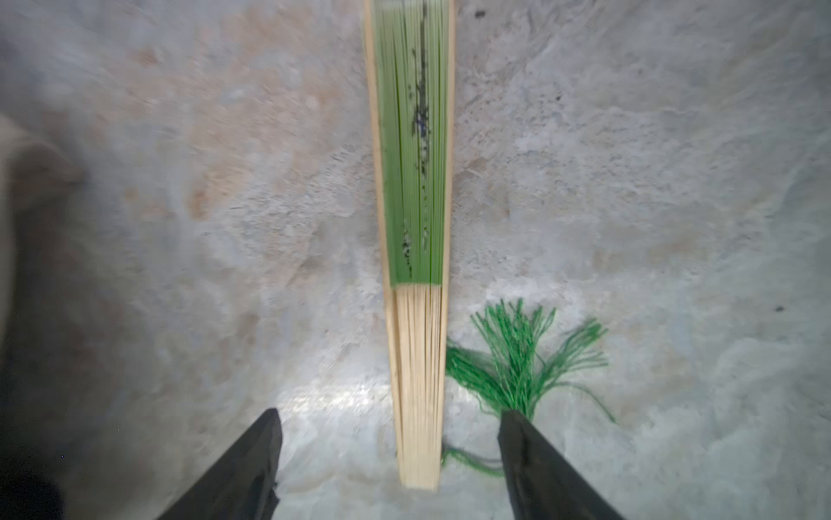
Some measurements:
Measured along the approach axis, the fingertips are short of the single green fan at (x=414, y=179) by 5 cm.
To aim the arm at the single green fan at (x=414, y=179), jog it 0 cm to the right and 6 cm up.
